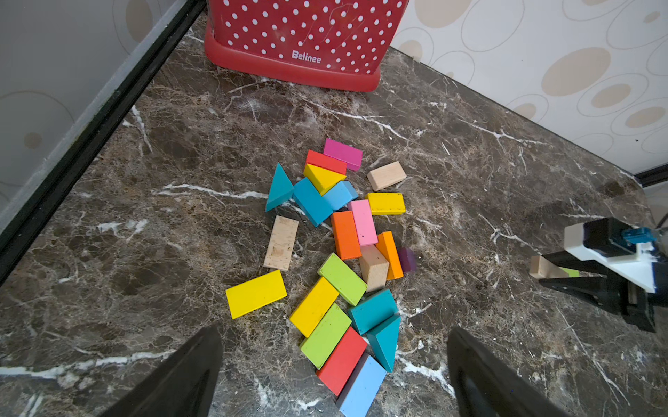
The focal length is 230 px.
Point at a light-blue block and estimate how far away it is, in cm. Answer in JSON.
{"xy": [363, 385], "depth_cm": 26.1}
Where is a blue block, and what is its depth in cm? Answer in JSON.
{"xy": [376, 309], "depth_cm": 29.2}
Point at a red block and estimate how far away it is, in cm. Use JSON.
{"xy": [335, 372], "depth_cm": 25.7}
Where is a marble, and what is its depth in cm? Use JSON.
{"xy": [156, 233], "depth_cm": 26.1}
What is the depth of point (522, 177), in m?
0.488
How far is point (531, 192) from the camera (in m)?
0.481
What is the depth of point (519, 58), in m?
0.506
